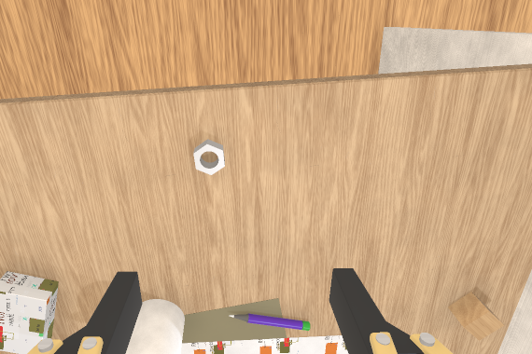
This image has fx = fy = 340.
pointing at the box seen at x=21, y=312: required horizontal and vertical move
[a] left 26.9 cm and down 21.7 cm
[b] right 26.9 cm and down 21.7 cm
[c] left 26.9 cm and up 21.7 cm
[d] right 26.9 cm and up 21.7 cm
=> a
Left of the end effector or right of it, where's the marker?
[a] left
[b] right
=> b
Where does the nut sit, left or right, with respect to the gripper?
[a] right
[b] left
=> b
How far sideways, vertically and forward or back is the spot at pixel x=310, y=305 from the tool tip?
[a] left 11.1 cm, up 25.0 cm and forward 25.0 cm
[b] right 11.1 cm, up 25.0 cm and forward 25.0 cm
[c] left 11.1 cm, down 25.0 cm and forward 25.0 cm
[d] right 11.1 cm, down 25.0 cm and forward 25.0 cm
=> d
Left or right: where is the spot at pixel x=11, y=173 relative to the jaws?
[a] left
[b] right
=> a
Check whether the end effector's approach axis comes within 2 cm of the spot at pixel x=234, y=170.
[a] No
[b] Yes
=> a
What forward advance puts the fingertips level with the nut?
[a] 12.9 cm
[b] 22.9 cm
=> b
